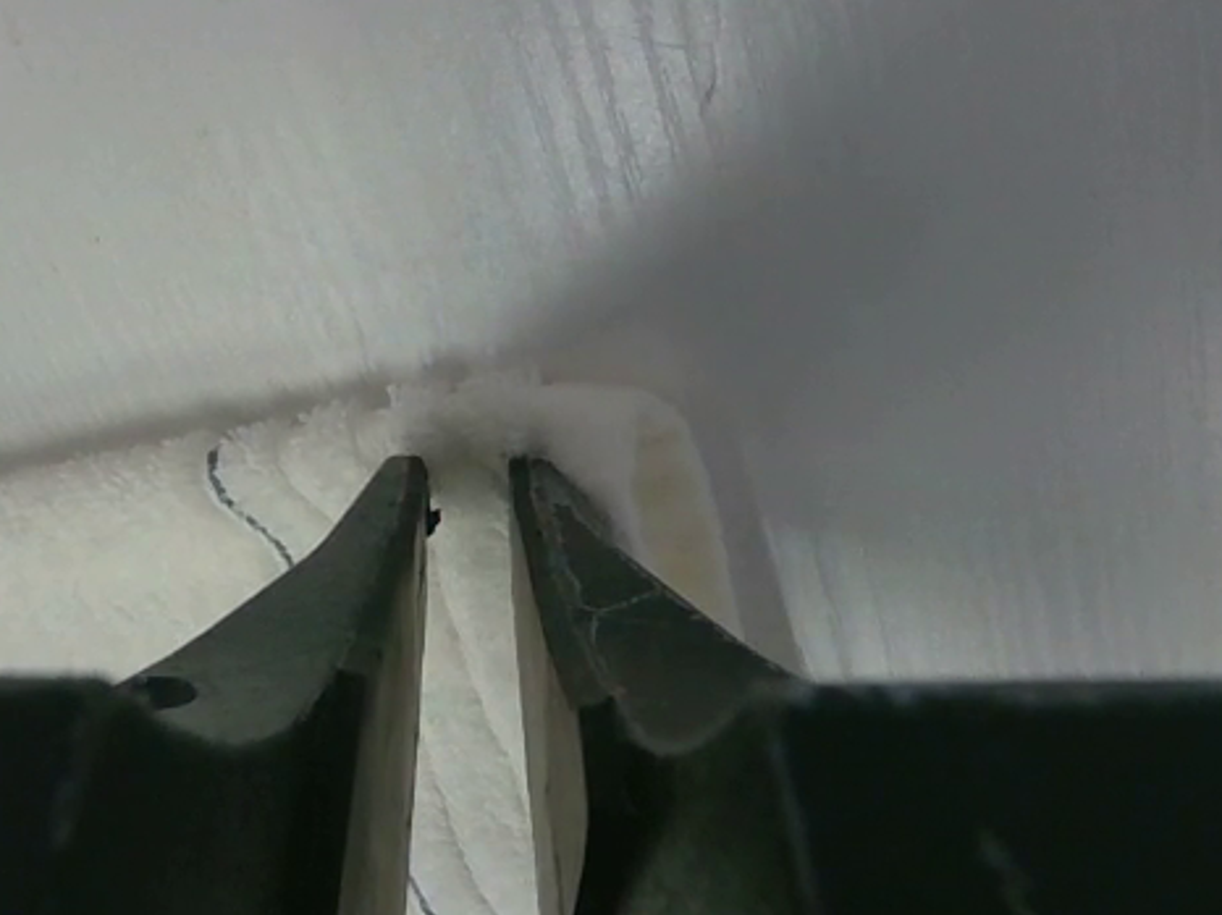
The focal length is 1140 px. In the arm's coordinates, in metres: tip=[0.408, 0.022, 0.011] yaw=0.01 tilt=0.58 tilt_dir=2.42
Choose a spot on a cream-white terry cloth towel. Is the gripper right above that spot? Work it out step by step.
Cream-white terry cloth towel: pixel (48, 567)
Spot straight below the gripper: (480, 459)
Offset right in the picture ≈ -0.094 m
Offset up in the picture ≈ -0.056 m
Picture right, in the arm's axes = (cos(yaw), sin(yaw)) = (cos(0.01), sin(0.01)) = (1.000, 0.010)
Picture up, in the arm's axes = (-sin(yaw), cos(yaw)) = (-0.010, 1.000)
Move = offset right × picture right + offset up × picture up = -0.094 × (1.000, 0.010) + (-0.056) × (-0.010, 1.000) = (-0.093, -0.057) m
Goal = tip + move = (0.408, 0.022) + (-0.093, -0.057) = (0.315, -0.035) m
Length of the move = √((-0.093)² + (-0.057)²) = 0.109 m
Lined up (within 0.02 m)? 0.109 ≥ 0.02, so no
